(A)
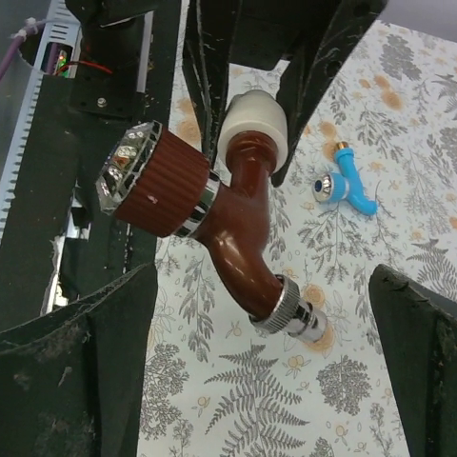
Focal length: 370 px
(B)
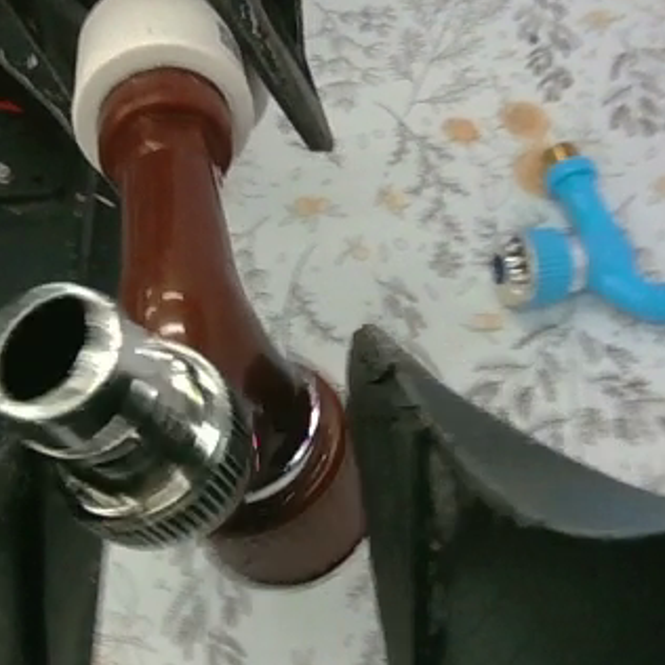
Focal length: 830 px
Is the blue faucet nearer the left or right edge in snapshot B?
Right
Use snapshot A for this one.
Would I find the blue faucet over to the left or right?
Right
